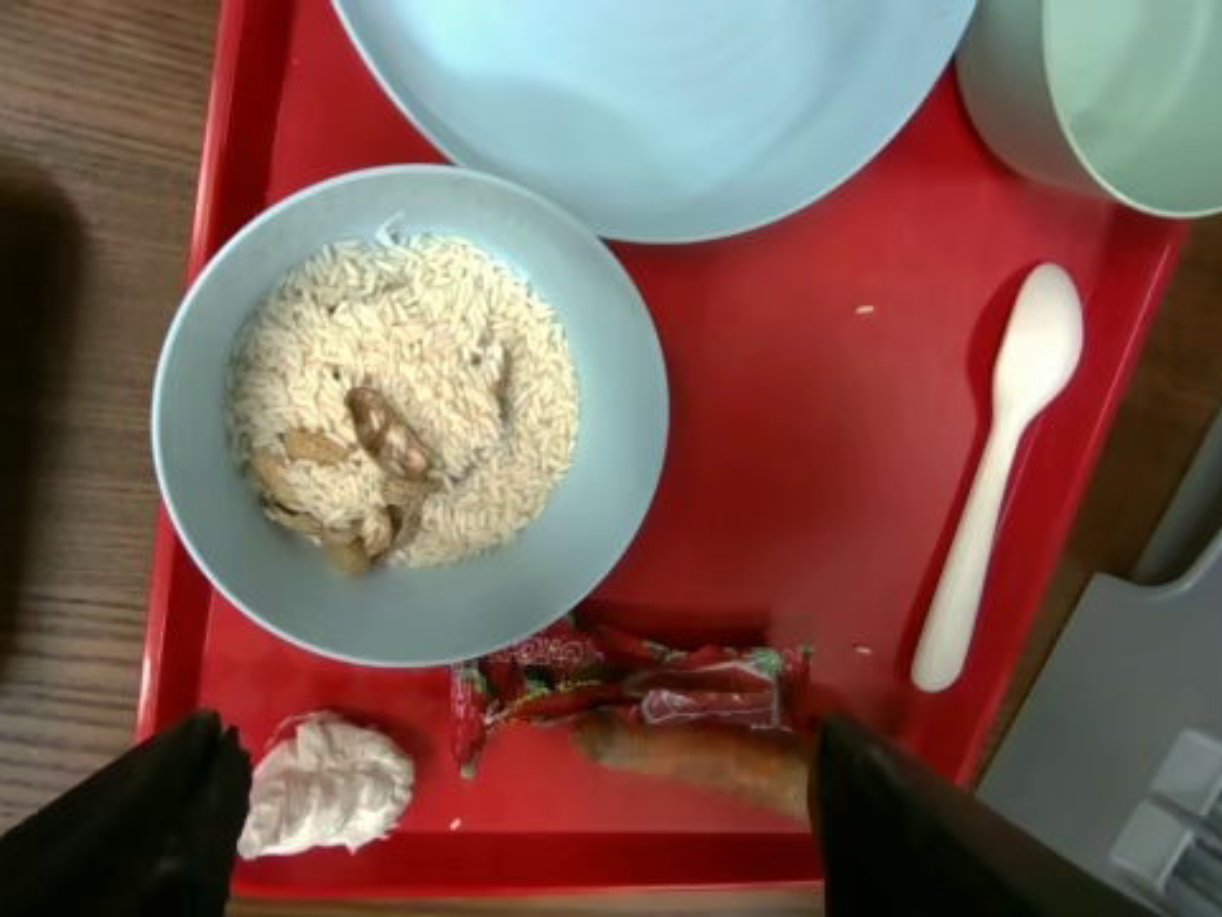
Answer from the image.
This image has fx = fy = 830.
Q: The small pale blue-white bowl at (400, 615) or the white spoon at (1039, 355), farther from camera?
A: The more distant is the white spoon.
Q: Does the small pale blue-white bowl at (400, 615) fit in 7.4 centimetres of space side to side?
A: No.
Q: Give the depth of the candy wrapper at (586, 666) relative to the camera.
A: Close to 27 centimetres.
